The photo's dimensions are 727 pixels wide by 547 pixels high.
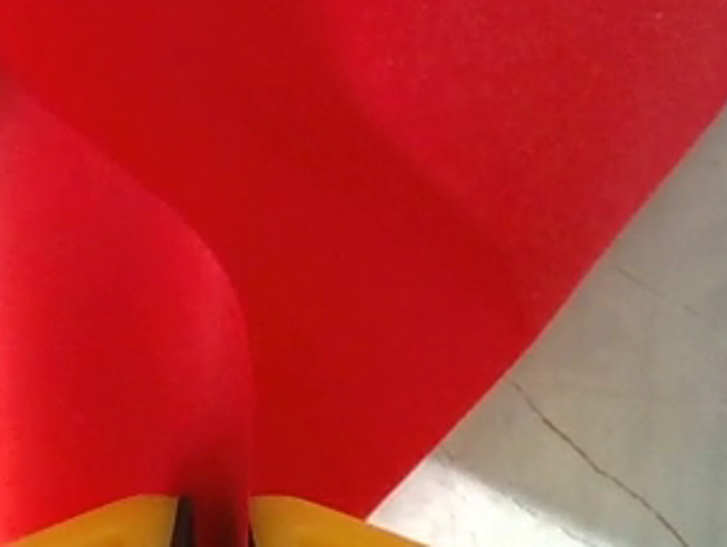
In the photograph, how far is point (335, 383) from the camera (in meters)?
0.106

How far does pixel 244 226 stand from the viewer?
10.3cm

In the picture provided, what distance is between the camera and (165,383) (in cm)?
11.3

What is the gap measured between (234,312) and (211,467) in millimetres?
19

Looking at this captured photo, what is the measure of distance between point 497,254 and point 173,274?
35mm

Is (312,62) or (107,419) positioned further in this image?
(107,419)

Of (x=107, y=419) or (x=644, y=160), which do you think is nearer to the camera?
(x=644, y=160)

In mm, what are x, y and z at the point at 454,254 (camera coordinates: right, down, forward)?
(8, -2, 97)

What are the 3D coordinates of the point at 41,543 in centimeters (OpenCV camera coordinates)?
(-2.5, 2.1, 7.8)

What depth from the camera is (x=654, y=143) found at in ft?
0.290

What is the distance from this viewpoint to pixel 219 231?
0.104 m

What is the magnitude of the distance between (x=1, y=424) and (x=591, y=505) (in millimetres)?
71

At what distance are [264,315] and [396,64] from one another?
3.1 centimetres

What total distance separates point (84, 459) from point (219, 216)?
0.127 feet

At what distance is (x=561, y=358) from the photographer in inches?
3.95

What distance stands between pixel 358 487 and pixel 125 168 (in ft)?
0.138

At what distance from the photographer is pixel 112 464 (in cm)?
11.9

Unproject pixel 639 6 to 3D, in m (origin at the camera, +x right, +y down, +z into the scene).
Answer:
(0.022, -0.022, 0.084)

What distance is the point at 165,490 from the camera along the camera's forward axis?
117mm

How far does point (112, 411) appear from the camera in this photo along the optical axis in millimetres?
117

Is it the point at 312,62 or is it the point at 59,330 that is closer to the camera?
the point at 312,62
